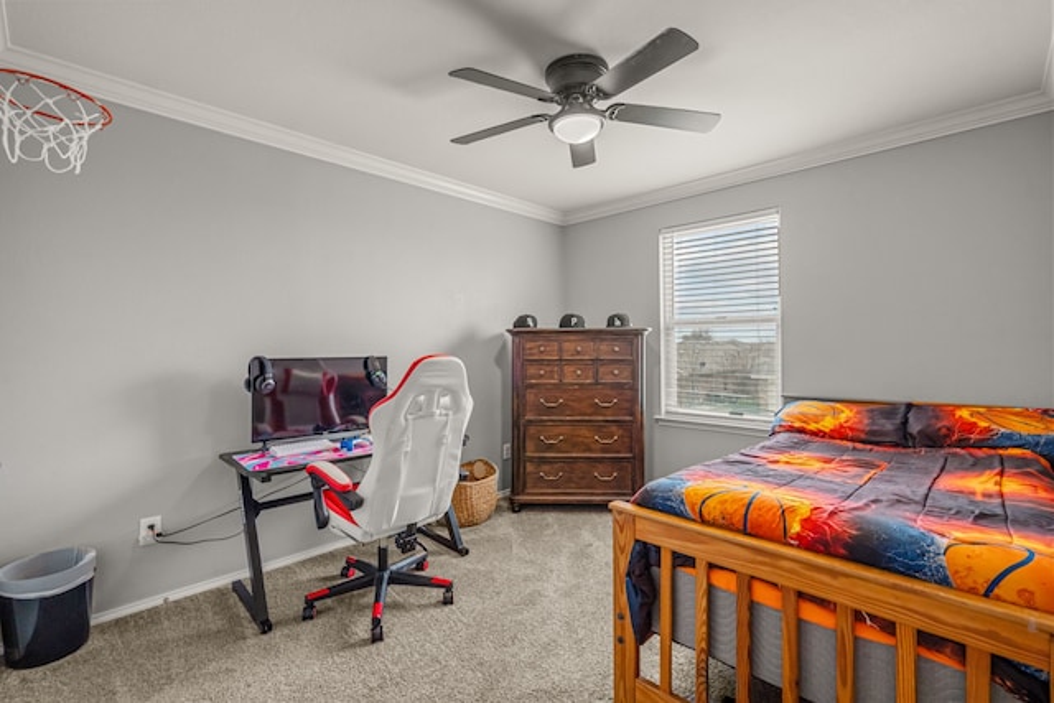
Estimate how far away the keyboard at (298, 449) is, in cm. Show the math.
Endpoints: (268, 452), (337, 443)
Actual size ≈ 37.8 cm
Size in pixels = √((337 - 268)² + (452 - 443)²) = 70 px
Focal length ≈ 500 px
Distance from the camera = focal length × actual size / size in pixels = 500 × 37.8 / 70 = 270.0 cm
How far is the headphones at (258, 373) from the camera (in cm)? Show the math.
Endpoints: (260, 355), (260, 393)
Actual size ≈ 19.3 cm
Size in pixels = 393 - 355 = 38 px
Distance from the camera = focal length × actual size / size in pixels = 500 × 19.3 / 38 = 253.9 cm
